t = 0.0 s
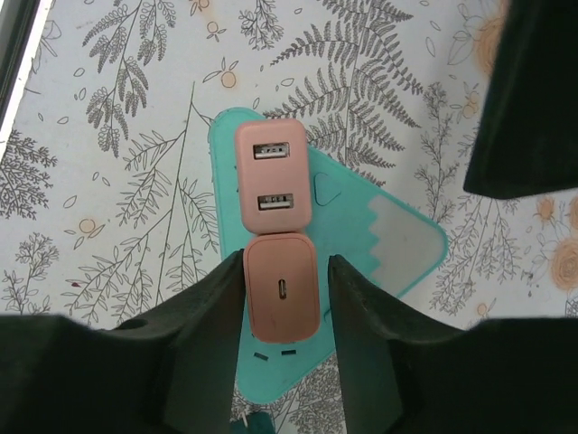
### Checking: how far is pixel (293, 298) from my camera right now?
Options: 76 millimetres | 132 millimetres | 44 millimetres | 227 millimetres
132 millimetres

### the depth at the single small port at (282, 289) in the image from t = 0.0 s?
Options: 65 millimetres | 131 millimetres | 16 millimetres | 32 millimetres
131 millimetres

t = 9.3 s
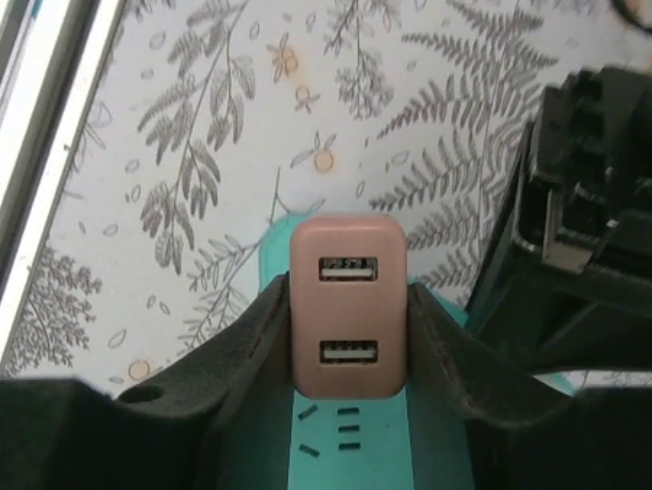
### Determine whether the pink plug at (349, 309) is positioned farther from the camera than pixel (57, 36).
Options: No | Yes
No

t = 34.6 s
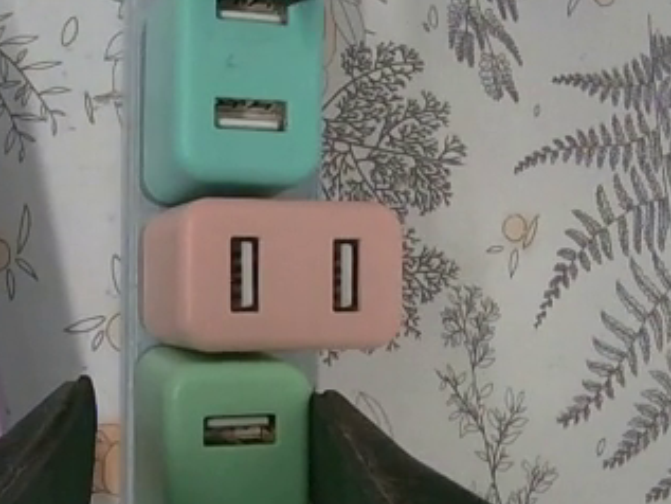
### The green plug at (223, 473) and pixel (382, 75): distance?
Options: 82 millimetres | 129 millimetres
129 millimetres

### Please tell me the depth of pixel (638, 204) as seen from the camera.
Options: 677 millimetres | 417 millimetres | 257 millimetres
257 millimetres

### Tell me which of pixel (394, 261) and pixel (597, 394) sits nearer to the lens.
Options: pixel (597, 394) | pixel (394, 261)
pixel (394, 261)

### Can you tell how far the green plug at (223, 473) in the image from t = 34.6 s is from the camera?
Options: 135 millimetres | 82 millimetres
135 millimetres

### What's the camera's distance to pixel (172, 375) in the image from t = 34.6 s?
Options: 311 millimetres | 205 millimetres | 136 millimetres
136 millimetres

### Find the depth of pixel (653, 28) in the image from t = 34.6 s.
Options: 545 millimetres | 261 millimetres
261 millimetres

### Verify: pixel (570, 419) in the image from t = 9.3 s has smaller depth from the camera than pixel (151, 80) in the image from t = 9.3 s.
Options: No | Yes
Yes

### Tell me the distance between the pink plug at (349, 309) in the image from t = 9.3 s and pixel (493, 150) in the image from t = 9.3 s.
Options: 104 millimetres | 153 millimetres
153 millimetres

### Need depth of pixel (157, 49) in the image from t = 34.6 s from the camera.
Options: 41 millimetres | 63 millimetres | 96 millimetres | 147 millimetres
147 millimetres

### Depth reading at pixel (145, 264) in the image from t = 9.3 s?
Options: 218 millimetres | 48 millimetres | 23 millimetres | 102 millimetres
218 millimetres

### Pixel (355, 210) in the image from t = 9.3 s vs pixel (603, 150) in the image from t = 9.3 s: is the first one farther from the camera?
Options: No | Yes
Yes

